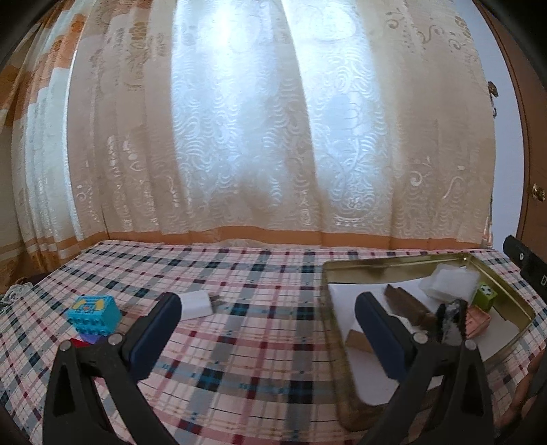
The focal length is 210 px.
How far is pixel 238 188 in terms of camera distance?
0.421m

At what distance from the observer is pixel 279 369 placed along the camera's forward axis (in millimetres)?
171

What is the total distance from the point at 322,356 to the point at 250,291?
146mm

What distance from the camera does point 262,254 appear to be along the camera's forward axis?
1.325ft

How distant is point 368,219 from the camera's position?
1.230ft

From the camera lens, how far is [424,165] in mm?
306

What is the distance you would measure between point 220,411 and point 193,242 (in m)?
0.376

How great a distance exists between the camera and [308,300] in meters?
0.270

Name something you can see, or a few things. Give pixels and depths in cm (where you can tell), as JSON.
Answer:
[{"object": "small white block", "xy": [196, 302], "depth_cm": 23.8}, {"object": "brown wooden block", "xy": [408, 304], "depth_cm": 17.8}, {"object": "blue toy block", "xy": [93, 313]}, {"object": "shallow gold metal tray", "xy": [392, 270], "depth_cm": 26.3}]

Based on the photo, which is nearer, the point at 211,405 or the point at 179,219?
the point at 211,405

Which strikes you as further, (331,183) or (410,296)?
(331,183)

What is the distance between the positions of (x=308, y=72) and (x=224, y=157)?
0.785 feet

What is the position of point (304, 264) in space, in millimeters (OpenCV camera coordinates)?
(64, 53, 361)

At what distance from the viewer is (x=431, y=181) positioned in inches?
12.33

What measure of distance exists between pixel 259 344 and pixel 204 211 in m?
0.305

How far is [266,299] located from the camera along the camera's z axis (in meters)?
0.279

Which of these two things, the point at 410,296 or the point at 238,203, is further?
the point at 238,203

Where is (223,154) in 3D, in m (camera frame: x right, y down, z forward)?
(-0.090, -0.162, 0.399)
